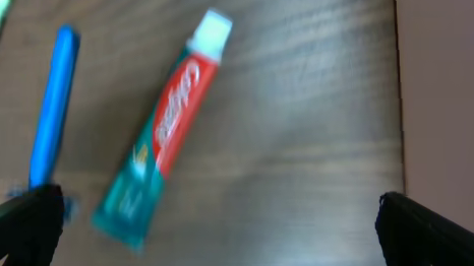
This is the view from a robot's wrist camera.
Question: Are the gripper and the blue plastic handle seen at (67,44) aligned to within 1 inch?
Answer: No.

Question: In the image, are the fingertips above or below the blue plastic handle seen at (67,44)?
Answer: Below.

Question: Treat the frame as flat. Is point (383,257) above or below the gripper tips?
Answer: Below.

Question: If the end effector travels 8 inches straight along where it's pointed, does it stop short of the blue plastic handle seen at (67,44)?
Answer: No.

